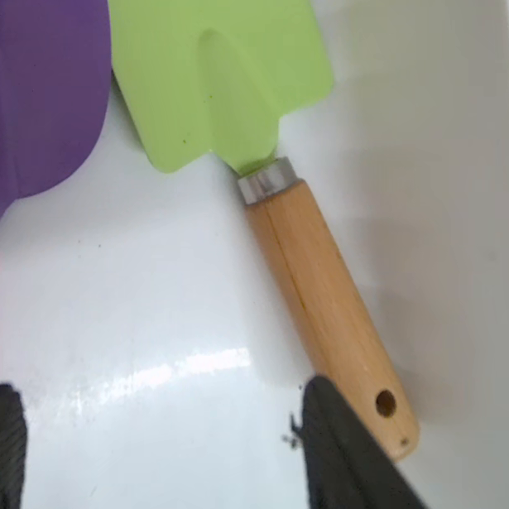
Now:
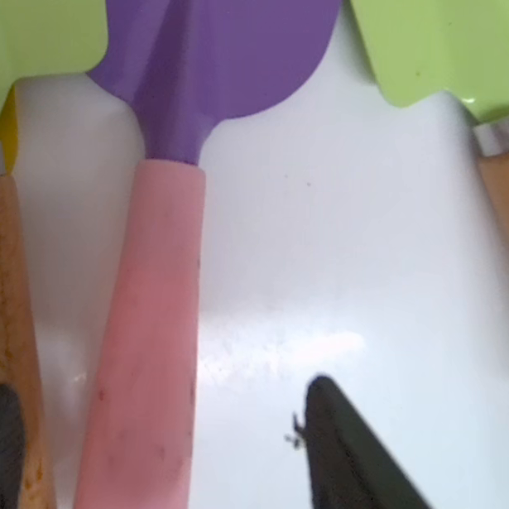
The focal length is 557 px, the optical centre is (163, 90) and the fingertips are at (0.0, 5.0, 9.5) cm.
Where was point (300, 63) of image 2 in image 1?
[78, 144]
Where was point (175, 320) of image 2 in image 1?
out of view
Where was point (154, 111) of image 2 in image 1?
out of view
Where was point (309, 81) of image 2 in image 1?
[89, 159]
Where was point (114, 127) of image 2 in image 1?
out of view
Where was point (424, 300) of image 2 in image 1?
[206, 330]
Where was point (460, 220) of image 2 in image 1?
[234, 259]
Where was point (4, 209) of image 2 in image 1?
out of view
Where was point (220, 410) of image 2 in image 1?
[35, 458]
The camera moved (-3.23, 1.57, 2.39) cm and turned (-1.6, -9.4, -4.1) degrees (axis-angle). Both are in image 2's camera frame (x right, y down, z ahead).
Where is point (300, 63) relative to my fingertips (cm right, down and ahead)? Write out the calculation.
Same point in image 1: (78, 144)
Lens distortion: small
With the camera's turn undone = (78, 144) rotated by (1.6, 9.4, 4.1) degrees = (167, 125)
Disparity in x = 167 - 300 = -133 px
Pixels from centre = 167 - 163 = 4 px
Depth = (focal length · move right - pixels from centre · move ahead) / disparity = (557 · (-3.23) - 4 · 2.39) / (-133) = (-1799.11 - 9.56) / (-133) = -1808.67 / (-133) = 13.6 cm
Right of the camera = (x - centre x) · depth / focal length = (300 - 163) · 13.6 / 557 = 3.3 cm
Down from the camera = (y - centre y) · depth / focal length = (63 - 90) · 13.6 / 557 = -0.7 cm
Offset = (right, down, depth) - fingertips = (3.3, -0.7, 13.6) - (0.0, 5.0, 9.5) = (3.3, -5.7, 4.1) cm
Between the fingers? no
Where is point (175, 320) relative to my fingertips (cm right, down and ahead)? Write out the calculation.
Same point in image 1: out of view, so can't triangulate
Estimated depth ≈ 12.0 cm
Right of the camera ≈ 0.3 cm
Down from the camera ≈ 4.6 cm
Offset = (right, down, depth) - fingertips = (0.3, 4.6, 12.0) - (0.0, 5.0, 9.5) = (0.3, -0.4, 2.5) cm
Between the fingers? no
